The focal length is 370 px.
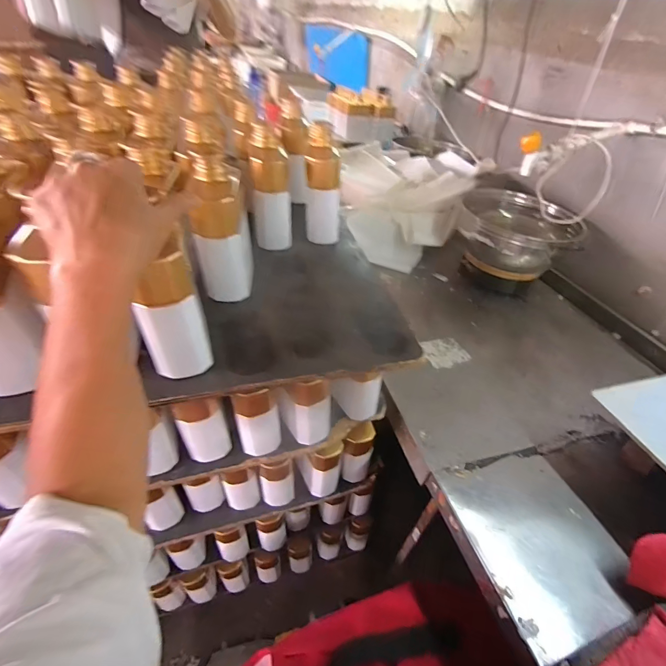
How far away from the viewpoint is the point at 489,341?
838mm

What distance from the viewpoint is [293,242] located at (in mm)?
630

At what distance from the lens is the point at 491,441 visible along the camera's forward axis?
60.0cm

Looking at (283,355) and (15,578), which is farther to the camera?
(283,355)

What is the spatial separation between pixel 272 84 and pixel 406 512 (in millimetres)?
2465

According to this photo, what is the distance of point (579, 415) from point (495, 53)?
119.0cm

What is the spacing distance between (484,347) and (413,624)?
56.2 cm

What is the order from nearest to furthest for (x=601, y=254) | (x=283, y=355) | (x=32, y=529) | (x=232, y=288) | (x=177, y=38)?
(x=32, y=529) < (x=283, y=355) < (x=232, y=288) < (x=601, y=254) < (x=177, y=38)

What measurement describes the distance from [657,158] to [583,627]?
940mm

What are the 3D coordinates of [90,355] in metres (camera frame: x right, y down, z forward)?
(-0.165, 0.018, 0.269)

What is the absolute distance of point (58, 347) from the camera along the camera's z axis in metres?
0.27

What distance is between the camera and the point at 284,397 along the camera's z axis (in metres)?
0.48

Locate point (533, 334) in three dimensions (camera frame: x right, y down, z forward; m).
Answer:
(0.503, 0.008, 0.874)

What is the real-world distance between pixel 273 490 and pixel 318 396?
252mm

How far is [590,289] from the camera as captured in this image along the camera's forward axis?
0.97 meters

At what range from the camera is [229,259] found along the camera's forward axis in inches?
18.70

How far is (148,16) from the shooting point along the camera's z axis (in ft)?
3.72

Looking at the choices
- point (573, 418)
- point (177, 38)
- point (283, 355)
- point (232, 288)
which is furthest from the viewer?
point (177, 38)

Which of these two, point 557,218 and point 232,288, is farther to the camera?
point 557,218

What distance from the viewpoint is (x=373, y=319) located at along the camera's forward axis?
1.588 feet

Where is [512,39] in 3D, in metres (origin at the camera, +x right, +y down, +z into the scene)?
(0.565, -0.903, 1.160)

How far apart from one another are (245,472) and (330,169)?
19.21 inches
